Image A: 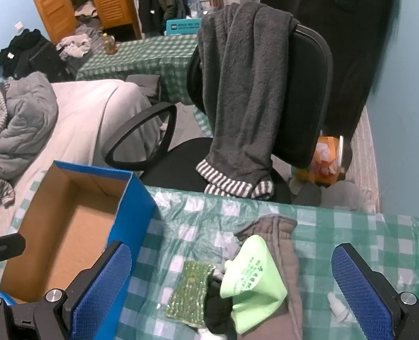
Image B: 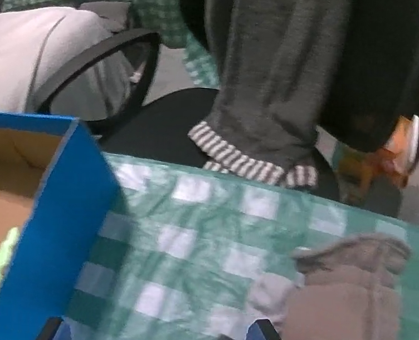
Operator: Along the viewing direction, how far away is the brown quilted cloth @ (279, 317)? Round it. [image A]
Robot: 0.27 m
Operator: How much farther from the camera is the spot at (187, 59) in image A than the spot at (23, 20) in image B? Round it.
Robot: 0.34 m
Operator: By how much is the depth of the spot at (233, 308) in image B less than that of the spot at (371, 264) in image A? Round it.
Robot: 0.05 m
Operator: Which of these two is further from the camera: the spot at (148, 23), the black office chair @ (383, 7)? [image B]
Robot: the spot at (148, 23)
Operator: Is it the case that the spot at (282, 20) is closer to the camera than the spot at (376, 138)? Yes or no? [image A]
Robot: yes
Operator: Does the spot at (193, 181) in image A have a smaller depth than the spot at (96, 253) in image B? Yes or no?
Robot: no
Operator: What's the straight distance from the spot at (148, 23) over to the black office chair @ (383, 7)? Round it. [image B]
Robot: 1.32 m
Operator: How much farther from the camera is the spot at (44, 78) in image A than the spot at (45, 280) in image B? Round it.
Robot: 1.02 m
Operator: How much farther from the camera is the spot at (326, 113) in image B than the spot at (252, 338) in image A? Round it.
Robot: 0.28 m
